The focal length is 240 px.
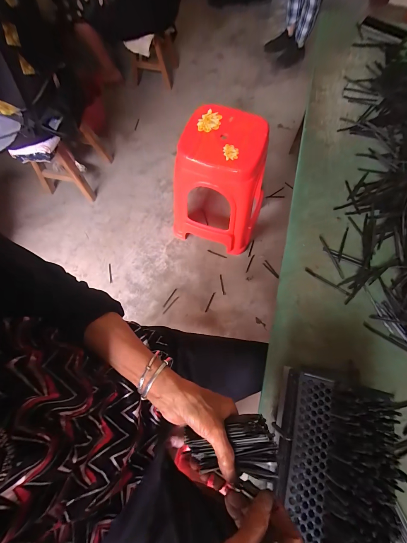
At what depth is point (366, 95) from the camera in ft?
2.24

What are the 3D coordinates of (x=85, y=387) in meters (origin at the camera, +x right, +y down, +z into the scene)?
(-0.136, 0.134, 0.271)

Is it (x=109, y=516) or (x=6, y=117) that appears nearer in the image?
(x=109, y=516)

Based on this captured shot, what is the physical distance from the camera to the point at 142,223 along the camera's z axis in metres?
1.28

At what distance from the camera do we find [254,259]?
1.17 metres

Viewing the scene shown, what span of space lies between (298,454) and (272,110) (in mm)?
1639

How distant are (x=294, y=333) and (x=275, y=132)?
1.42m

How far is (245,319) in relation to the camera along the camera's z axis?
105.6 cm

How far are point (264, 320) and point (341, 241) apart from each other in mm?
598

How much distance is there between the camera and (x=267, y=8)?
1.54 meters

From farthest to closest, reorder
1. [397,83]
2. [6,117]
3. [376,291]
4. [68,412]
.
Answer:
[6,117] > [397,83] > [376,291] > [68,412]

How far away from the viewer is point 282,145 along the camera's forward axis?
4.697 feet

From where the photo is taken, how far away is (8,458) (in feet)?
0.54

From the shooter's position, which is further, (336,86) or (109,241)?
(109,241)

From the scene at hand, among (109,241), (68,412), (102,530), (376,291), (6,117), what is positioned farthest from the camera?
(109,241)

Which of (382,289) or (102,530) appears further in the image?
(382,289)

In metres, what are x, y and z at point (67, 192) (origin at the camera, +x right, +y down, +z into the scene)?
(-0.758, -0.438, 1.353)

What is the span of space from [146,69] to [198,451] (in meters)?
2.05

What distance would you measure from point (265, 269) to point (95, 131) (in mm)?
1232

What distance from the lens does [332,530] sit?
0.26 metres

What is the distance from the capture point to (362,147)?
0.63m

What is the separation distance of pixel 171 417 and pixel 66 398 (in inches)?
4.95

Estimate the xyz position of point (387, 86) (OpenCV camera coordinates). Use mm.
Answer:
(541, -541, 696)
